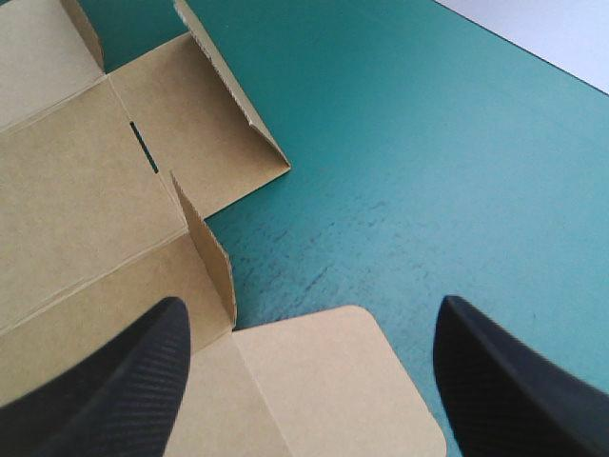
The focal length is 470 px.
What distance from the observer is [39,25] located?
48.9 cm

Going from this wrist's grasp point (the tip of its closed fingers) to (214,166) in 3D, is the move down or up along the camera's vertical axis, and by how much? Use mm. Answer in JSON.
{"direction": "up", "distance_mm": 68}

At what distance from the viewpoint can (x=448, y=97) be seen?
445mm

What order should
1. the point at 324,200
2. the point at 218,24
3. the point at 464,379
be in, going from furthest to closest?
the point at 218,24 → the point at 324,200 → the point at 464,379

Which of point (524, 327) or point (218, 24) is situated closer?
point (524, 327)

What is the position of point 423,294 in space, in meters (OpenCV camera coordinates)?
(0.097, 0.071, 0.379)

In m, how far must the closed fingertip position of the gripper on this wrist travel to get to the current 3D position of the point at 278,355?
0.256

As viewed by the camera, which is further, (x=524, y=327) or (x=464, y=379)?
(x=524, y=327)

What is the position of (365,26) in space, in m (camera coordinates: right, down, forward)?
(0.063, -0.182, 0.478)

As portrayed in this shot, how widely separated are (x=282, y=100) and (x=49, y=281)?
256 mm

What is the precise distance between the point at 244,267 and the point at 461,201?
19.4 cm

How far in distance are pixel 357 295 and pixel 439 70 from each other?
0.765 feet

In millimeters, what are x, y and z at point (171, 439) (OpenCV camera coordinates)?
(-95, 169, 343)

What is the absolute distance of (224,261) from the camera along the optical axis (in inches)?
11.90

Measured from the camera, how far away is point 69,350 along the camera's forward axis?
0.368 metres

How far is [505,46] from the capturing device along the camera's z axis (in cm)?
46.4

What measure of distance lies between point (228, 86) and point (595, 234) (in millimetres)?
327

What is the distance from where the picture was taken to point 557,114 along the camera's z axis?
43.4 centimetres

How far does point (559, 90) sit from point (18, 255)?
50.2 cm

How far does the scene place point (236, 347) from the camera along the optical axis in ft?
1.201

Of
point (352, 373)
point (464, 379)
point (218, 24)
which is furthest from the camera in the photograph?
point (218, 24)

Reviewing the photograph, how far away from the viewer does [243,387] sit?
1.167ft

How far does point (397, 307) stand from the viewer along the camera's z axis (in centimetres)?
37.6

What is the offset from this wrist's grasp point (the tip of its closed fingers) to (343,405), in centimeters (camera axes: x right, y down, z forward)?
(2.8, 11.5, 22.8)

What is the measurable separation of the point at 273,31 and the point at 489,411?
0.451 meters

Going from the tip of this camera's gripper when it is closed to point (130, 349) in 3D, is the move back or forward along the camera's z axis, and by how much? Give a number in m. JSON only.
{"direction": "back", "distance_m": 0.031}
